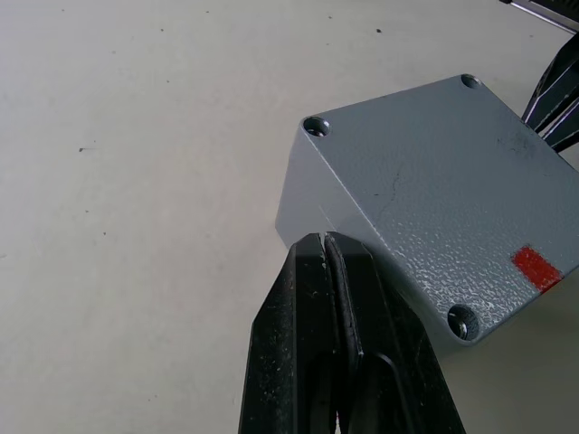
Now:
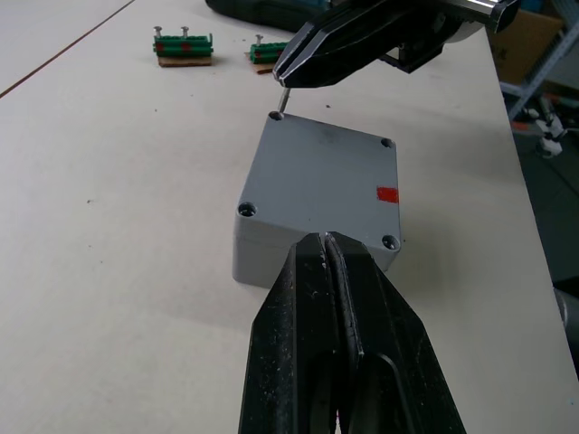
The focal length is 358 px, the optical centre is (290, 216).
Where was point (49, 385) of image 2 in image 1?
[41, 422]
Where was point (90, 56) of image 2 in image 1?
out of view
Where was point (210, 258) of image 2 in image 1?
[252, 229]
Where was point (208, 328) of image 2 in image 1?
hidden
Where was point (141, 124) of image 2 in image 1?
[142, 51]
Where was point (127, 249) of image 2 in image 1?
[137, 219]
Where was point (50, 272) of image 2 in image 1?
[32, 255]
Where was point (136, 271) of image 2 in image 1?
[153, 250]
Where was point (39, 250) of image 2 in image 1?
[14, 224]
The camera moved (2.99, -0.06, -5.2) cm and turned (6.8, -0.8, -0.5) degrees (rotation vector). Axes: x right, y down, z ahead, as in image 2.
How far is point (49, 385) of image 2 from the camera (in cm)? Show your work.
Match in image 1: (41, 422)
Lens distortion: small
Without the rotation = (41, 422) rotated by (-6.8, 0.8, 0.5) degrees = (27, 478)
Disparity in y = 478 - 385 = 93 px
Pixels from centre = 478 - 216 = 262 px
Depth = (focal length · move down - pixels from centre · move ahead) / disparity = (358 · (-0.06) - 262 · (-5.2)) / 93 = (-21.48 - (-1362.4)) / 93 = 1340.92 / 93 = 14.4 cm
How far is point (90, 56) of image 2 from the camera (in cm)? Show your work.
Match in image 1: out of view, so can't triangulate
Depth ≈ 28.6 cm
